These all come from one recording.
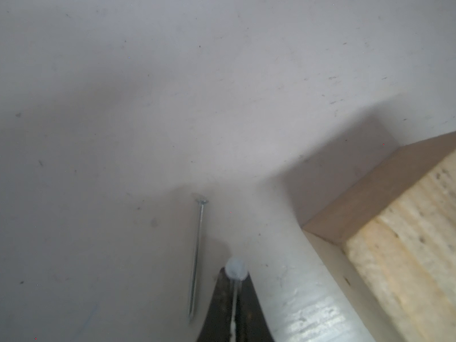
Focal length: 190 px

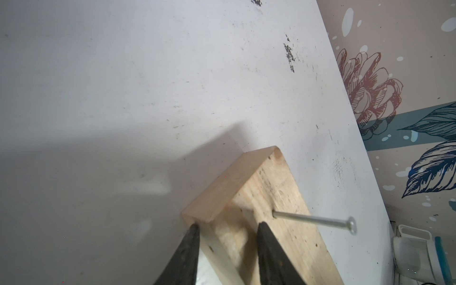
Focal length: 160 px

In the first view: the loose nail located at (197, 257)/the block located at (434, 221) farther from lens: The loose nail.
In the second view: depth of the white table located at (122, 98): 0.101 m.
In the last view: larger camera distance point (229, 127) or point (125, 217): Point (229, 127).
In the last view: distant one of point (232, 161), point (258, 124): Point (258, 124).
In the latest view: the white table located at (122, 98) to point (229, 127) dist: 0.086 m.
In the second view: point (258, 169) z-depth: 0.108 m.
